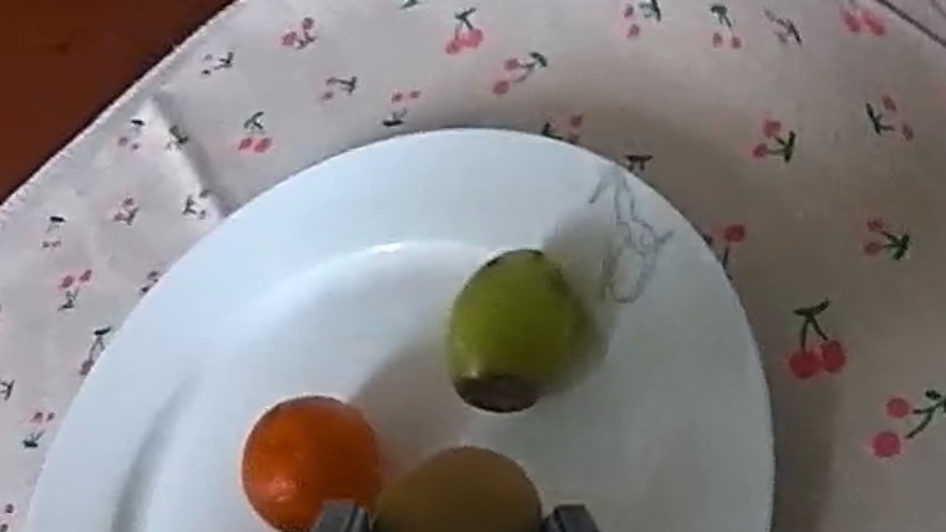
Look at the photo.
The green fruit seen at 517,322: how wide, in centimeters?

3.2 cm

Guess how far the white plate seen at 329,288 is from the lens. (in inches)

11.6 in

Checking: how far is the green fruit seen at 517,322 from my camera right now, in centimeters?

23.3 cm

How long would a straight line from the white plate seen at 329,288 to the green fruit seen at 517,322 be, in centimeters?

7.8 cm

